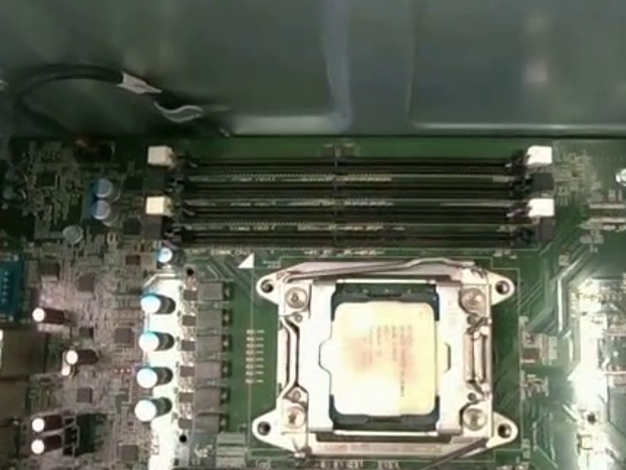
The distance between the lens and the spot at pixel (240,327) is 23.4cm.
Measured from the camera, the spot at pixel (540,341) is 22.0cm away.
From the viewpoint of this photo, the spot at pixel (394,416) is 21.7cm away.
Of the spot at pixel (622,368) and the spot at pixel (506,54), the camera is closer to the spot at pixel (506,54).
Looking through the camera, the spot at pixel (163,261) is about 23.6cm away.
